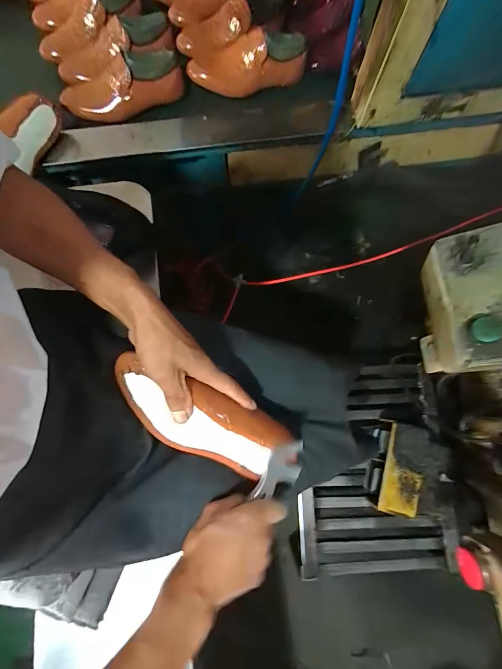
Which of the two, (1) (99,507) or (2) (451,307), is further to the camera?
(2) (451,307)

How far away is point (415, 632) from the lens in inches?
42.26

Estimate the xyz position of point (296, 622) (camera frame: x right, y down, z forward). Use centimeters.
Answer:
(15.3, 97.5, 108.9)

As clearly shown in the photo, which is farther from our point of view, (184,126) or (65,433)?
(184,126)

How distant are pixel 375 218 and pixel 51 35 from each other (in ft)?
3.23

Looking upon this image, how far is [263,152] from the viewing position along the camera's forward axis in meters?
0.71

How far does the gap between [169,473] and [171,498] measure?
0.097 feet

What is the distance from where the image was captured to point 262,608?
1.05 metres

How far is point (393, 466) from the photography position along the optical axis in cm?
84.1

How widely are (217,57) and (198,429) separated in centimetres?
78.3

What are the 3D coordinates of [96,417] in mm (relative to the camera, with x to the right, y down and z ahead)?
(-176, 94, 365)

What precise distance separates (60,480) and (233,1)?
3.056 ft

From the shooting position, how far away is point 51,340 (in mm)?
351

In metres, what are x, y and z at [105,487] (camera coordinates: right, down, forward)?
(-0.159, 0.168, 0.352)

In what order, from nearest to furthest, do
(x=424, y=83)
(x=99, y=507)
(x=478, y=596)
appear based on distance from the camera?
(x=99, y=507) < (x=424, y=83) < (x=478, y=596)

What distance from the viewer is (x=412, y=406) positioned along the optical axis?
100.5cm

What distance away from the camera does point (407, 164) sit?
816 mm

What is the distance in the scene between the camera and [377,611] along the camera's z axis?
3.731 ft

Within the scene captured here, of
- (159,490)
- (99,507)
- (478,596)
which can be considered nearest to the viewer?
(99,507)

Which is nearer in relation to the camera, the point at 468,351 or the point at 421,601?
the point at 468,351

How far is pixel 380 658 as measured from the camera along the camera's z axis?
1.05m

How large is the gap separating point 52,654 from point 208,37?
3.957 ft

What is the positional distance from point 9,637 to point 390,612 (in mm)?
1186
